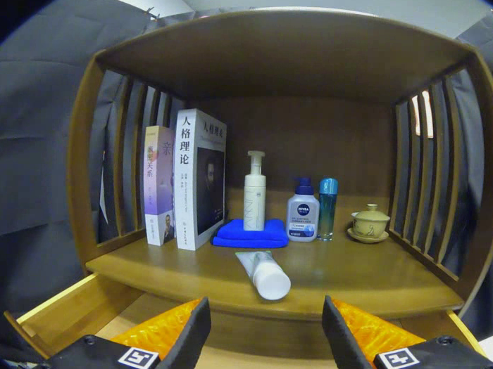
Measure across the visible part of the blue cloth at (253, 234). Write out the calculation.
Real size ≈ 12.7 cm
Endpoints: (215, 234), (286, 234)
Size in the image = 286 − 215 = 71 px
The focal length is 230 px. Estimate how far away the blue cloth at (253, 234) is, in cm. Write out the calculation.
Distance = focal length × real size ÷ size in the image = 230 × 12.7 ÷ 71 = 41.1 cm
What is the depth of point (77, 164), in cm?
23.5
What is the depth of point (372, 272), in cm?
30.4
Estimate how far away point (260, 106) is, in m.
0.512
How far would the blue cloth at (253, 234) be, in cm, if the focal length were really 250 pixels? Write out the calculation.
Distance = focal length × real size ÷ size in the image = 250 × 12.7 ÷ 71 = 44.7 cm
